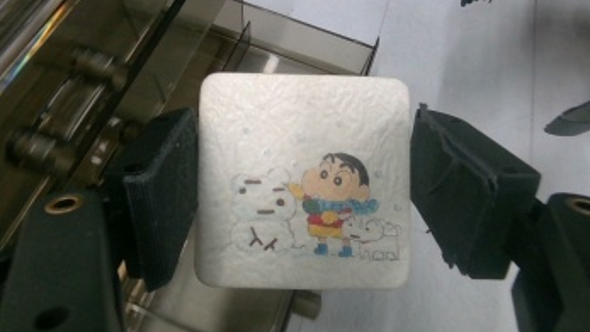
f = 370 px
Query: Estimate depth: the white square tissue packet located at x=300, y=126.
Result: 9.2 cm
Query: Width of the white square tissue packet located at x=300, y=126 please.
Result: 5.2 cm
